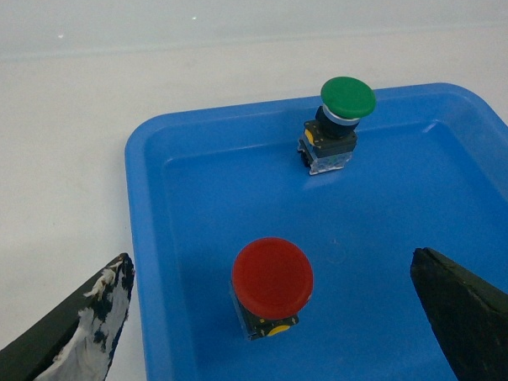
The fingertips would draw even with the red button at pixel (272, 277) after a forward move of 39mm.
Straight-line range from the fingertips to the shallow blue tray at pixel (180, 230): 158mm.
The separation between the fingertips and the green button at pixel (346, 99) measures 163mm.
